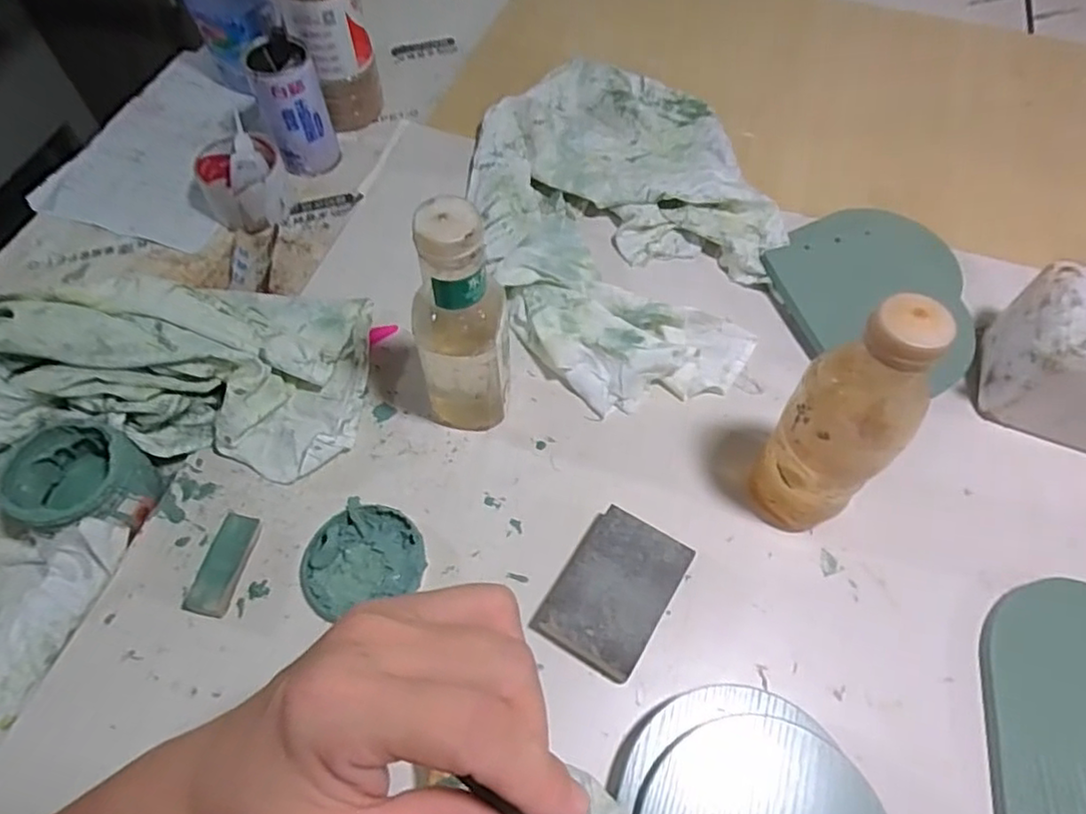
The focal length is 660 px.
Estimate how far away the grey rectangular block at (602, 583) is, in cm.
44.8
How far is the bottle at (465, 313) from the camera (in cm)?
44.9
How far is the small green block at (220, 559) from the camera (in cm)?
44.9
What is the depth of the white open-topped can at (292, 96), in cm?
65.8
